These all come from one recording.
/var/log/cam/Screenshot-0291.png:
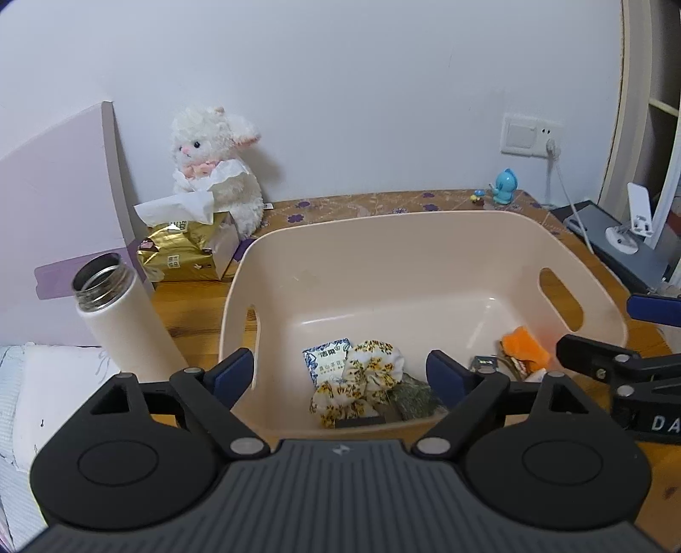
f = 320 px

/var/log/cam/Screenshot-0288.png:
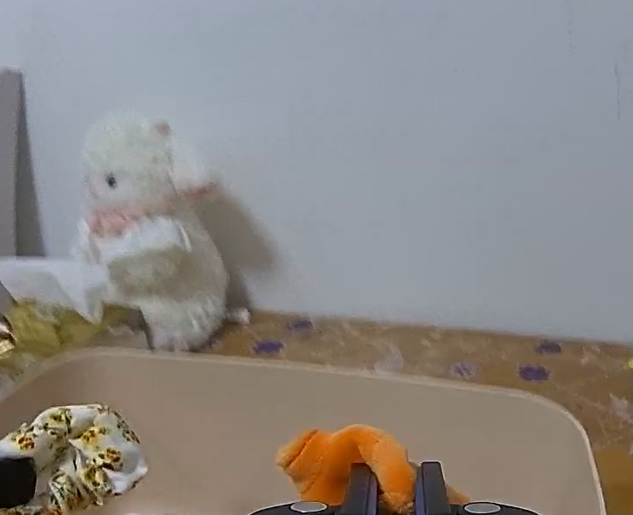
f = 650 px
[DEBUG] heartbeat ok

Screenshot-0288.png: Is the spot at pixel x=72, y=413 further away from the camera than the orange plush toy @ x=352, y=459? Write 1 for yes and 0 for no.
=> 1
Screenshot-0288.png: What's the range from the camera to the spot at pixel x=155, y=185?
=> 22.0 inches
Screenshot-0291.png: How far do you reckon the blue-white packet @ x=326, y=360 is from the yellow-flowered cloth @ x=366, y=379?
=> 2.1 inches
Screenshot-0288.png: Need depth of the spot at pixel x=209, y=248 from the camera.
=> 24.0 inches
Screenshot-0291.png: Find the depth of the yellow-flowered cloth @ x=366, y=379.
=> 9.0 inches
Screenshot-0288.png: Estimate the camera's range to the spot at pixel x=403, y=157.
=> 22.7 inches
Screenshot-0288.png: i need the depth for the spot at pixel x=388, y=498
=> 4.7 inches
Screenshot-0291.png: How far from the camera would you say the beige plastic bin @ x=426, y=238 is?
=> 12.0 inches
